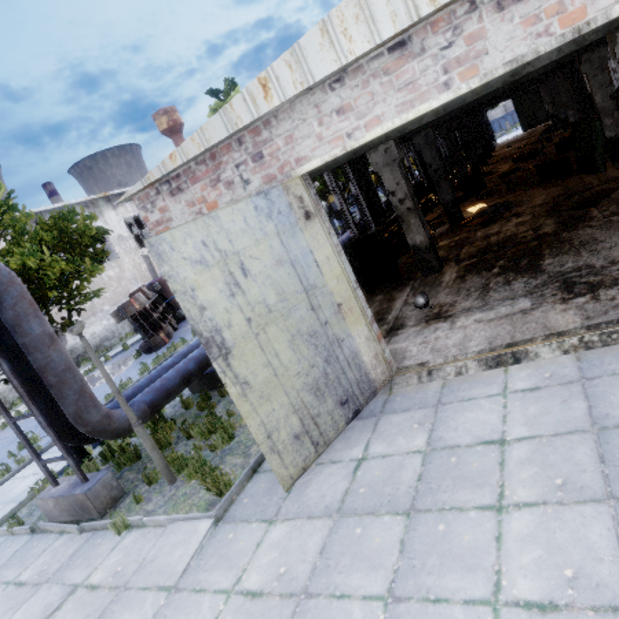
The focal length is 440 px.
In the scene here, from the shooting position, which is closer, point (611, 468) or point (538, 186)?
point (611, 468)

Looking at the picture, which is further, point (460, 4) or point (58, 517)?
point (58, 517)

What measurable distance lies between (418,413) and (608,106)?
13.8 metres

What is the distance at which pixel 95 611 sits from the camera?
614 cm

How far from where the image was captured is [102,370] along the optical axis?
25.8 ft

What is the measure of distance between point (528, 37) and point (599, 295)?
4.31 metres

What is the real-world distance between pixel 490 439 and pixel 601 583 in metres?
2.10

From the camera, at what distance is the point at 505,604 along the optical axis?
360cm

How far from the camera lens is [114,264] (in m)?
33.0

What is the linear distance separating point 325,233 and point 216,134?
2.36 m

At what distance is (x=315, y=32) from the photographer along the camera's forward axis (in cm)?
584

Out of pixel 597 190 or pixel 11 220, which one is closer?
pixel 11 220

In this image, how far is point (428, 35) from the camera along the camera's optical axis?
550cm

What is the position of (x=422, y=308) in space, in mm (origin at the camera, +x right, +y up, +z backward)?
(2756, 36, -10381)

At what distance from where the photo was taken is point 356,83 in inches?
241

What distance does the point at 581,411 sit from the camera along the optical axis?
16.6 feet

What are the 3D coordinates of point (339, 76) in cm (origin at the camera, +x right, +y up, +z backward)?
(45, 337, -618)

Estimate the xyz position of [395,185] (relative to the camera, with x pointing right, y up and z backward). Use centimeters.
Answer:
(241, 346, -1185)

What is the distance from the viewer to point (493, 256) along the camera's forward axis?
11.5 m

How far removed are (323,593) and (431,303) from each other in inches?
282

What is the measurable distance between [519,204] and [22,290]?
1532 cm

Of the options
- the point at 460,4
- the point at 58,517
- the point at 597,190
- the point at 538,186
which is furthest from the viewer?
the point at 538,186

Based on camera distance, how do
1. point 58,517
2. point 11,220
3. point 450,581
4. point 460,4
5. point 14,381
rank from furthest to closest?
1. point 11,220
2. point 58,517
3. point 14,381
4. point 460,4
5. point 450,581
